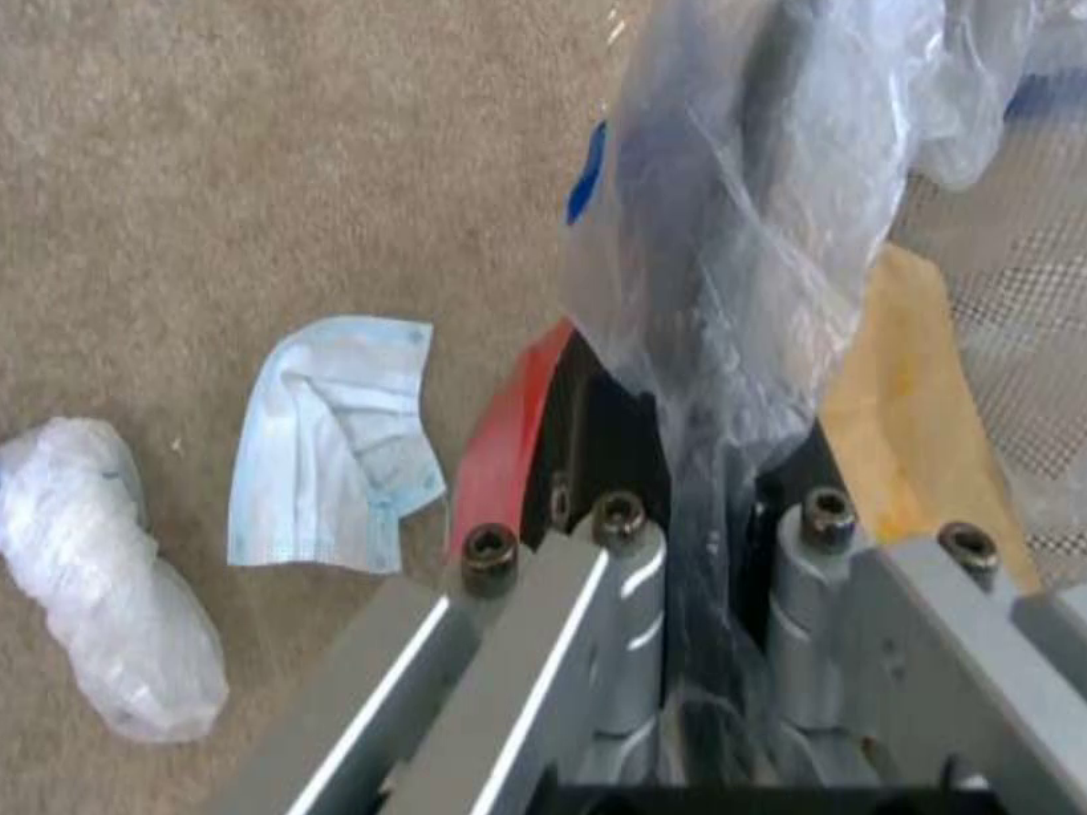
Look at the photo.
* **the blue-white face mask real width (inches):** 4.0
* **the blue-white face mask distance to camera (inches):** 14.2
* **the plastic liner near (765,209) z distance from camera (inches):** 4.1
